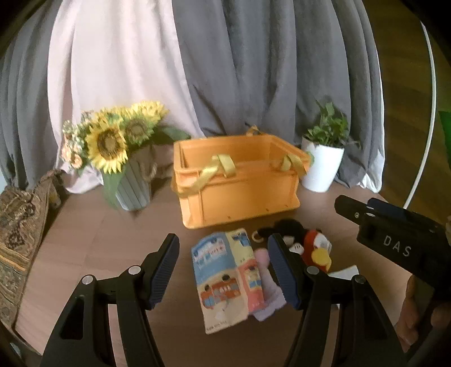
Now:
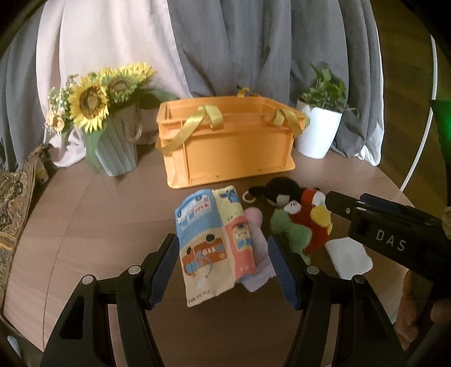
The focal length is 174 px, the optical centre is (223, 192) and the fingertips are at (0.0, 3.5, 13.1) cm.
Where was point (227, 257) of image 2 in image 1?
[241, 294]
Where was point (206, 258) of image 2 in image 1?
[223, 295]
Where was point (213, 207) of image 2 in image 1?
[227, 249]
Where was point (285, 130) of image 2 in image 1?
[292, 173]
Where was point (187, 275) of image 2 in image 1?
[205, 308]
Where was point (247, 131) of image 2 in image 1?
[256, 177]
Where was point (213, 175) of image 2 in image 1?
[225, 216]
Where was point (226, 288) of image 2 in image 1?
[240, 319]
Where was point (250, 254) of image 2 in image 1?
[260, 293]
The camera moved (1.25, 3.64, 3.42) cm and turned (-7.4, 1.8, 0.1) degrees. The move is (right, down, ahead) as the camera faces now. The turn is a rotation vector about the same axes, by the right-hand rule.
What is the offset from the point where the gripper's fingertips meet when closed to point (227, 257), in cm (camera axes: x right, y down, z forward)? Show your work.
Same point in image 1: (241, 294)
Lens distortion: too large to triangulate
Estimated depth ≈ 17.7 cm
Right of the camera ≈ 0.5 cm
Down from the camera ≈ 7.0 cm
From the fingertips = (right, down, depth) - fingertips = (0.5, 7.0, 17.7) - (0.0, 3.5, 13.1) = (0.5, 3.5, 4.6) cm
Between the fingers? no
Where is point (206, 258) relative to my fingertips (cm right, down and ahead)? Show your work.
Same point in image 1: (223, 295)
Lens distortion: too large to triangulate
Estimated depth ≈ 18.8 cm
Right of the camera ≈ -2.0 cm
Down from the camera ≈ 7.6 cm
From the fingertips = (right, down, depth) - fingertips = (-2.0, 7.6, 18.8) - (0.0, 3.5, 13.1) = (-2.0, 4.1, 5.7) cm
Between the fingers? no
